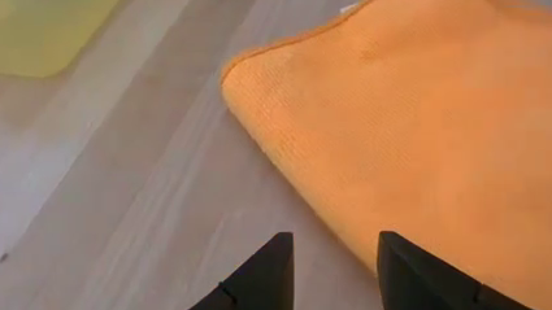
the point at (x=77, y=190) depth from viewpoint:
21.3 centimeters
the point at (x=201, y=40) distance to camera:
26.3 centimeters
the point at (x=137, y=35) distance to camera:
28.1 centimeters
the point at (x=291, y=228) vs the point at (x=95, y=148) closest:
the point at (x=291, y=228)
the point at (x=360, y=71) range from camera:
20.3 centimeters
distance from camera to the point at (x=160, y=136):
22.2 centimeters
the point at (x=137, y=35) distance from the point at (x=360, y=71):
15.6 centimeters
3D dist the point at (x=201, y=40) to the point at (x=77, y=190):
11.3 centimeters
